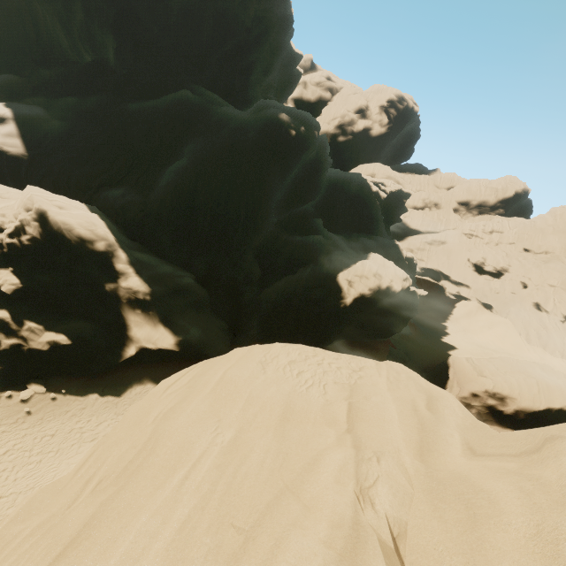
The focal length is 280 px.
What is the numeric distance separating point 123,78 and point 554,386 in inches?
2235

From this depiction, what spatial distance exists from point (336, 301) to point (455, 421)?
21028mm

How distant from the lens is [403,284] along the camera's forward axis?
29.6 meters

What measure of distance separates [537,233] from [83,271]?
73.5 meters

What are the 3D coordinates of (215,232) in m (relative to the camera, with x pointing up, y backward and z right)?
(5.85, -32.53, -7.78)

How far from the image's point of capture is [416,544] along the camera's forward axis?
3.67 metres

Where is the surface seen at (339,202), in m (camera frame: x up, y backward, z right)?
(12.37, -43.25, 8.58)

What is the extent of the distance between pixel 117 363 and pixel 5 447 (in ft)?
23.3

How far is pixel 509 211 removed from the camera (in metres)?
78.3

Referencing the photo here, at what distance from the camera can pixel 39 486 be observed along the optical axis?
13812 millimetres

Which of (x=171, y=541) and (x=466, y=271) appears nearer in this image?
(x=171, y=541)

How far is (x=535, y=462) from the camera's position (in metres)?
3.92

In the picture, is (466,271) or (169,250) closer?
(169,250)

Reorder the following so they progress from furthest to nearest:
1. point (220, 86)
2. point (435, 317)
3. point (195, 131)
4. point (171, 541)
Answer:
point (435, 317) → point (220, 86) → point (195, 131) → point (171, 541)

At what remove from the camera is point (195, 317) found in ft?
86.9

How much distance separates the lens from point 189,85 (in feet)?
123

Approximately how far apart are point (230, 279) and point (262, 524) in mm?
28899

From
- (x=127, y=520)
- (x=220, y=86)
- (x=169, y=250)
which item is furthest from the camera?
(x=220, y=86)

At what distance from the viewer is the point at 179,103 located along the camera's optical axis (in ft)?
112

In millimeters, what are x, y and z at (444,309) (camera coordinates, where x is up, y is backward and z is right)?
(-5102, -55344, 31563)

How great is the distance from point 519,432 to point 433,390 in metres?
2.86

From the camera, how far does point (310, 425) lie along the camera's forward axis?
6.75m

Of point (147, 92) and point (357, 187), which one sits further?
point (357, 187)
